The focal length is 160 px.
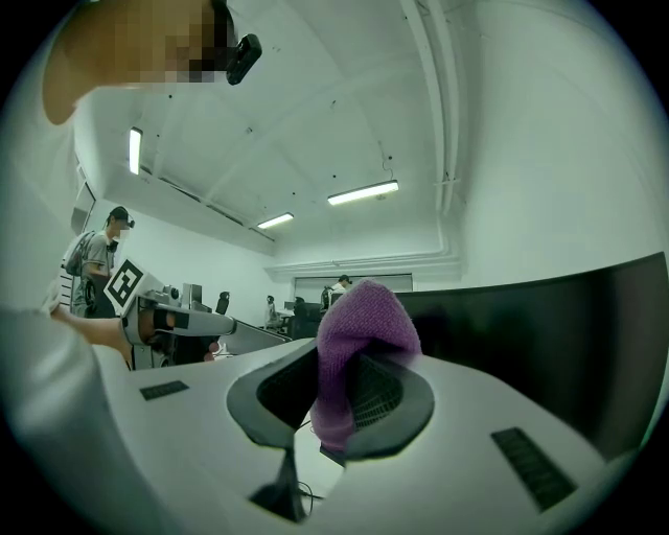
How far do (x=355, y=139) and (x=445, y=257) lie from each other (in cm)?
272.5

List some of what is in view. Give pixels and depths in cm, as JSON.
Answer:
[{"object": "purple cloth", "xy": [363, 333], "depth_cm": 7.2}]

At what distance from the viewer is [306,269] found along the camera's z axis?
14.504 ft

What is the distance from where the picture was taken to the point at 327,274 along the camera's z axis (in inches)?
176.98

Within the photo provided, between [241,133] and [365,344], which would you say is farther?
[241,133]

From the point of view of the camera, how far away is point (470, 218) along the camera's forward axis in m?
2.046

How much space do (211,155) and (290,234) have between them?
3392 millimetres

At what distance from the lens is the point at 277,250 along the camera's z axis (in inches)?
217.12

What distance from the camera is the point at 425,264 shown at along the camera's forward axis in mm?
3152

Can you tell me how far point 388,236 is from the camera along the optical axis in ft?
11.665

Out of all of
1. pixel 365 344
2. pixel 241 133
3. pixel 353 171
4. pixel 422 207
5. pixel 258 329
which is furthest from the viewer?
pixel 422 207

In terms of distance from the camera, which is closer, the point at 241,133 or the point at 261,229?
the point at 241,133

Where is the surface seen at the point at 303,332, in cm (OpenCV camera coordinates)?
(-30.5, 71.3, 149.4)

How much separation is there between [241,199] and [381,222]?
362.8 cm

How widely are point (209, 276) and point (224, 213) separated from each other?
77.10 inches

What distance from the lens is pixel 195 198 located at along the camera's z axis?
333.5 centimetres

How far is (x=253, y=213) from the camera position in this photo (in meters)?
4.353

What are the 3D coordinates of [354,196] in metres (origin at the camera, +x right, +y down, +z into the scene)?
(0.349, -1.087, 2.490)
